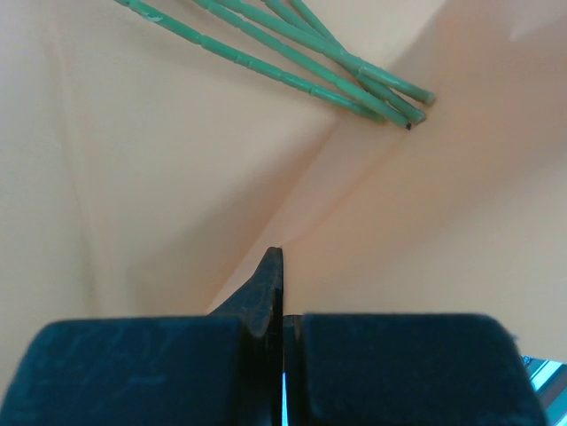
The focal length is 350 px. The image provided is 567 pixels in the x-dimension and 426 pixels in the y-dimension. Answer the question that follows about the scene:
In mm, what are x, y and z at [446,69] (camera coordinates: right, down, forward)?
(88, -76, 181)

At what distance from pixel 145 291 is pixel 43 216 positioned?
6.6 centimetres

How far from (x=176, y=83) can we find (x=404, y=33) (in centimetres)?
12.5

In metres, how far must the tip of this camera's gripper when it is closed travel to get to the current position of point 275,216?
0.043

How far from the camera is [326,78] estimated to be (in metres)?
0.179

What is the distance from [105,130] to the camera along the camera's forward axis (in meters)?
0.182

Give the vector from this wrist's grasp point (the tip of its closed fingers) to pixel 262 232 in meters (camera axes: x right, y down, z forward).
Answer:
(-0.011, -0.009, 0.039)

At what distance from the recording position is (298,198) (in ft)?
0.619

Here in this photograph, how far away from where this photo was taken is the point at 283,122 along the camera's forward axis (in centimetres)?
18.6

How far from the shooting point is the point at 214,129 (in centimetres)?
18.4

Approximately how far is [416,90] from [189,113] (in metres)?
0.120

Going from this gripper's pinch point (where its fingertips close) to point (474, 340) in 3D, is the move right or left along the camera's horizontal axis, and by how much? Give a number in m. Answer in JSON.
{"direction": "right", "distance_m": 0.017}

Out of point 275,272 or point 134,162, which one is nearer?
point 275,272

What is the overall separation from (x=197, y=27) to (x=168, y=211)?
0.098 meters

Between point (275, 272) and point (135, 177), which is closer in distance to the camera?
point (275, 272)

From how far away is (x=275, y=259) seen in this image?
5.10 inches

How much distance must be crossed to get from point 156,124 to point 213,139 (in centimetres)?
3.1

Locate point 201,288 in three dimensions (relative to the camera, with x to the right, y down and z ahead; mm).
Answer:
(-42, 40, 186)

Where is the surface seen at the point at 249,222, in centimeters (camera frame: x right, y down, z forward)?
(-1.6, 0.5, 18.7)

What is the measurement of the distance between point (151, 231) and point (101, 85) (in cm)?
8.1

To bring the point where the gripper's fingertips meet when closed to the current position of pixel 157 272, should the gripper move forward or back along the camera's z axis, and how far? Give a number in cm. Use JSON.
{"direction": "forward", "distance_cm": 3.6}

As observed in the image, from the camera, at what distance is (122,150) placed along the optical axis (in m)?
0.183

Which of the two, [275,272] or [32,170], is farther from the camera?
[32,170]

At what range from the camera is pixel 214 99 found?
0.184 meters

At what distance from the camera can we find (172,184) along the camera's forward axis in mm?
184
